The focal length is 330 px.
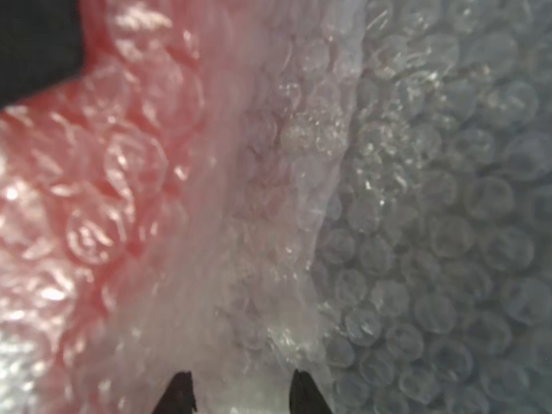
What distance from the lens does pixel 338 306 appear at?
3.85 inches

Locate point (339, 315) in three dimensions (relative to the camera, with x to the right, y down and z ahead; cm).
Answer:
(1.7, 2.9, 9.8)

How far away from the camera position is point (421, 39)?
0.081 metres

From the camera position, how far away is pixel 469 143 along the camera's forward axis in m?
0.082

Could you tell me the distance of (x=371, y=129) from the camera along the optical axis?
3.52 inches

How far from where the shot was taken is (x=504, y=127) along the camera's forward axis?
0.261 ft

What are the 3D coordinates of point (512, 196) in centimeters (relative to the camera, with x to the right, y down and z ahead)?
(5.2, -0.2, 8.1)

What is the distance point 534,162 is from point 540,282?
0.083ft

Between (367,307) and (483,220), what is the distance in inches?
1.37

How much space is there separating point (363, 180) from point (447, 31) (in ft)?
0.119

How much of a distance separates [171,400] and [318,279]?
0.049 meters

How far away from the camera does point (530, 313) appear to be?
0.274 ft

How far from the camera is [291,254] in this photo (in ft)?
0.327

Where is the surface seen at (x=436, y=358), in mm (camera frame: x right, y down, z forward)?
(41, 37, 91)

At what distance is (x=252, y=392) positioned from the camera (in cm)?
10.2

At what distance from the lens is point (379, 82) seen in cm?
8.6

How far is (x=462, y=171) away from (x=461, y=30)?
3.0 centimetres
